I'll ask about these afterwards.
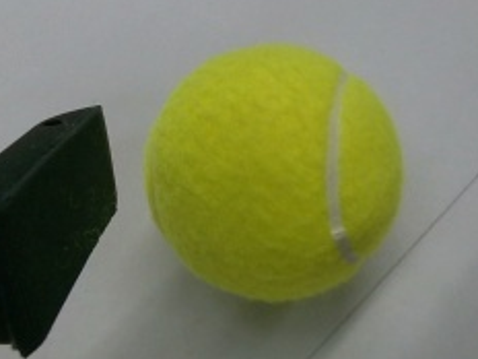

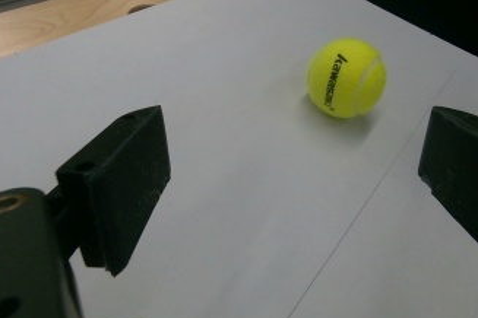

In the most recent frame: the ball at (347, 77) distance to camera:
0.242 m
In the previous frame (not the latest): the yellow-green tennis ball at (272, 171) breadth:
0.059 m
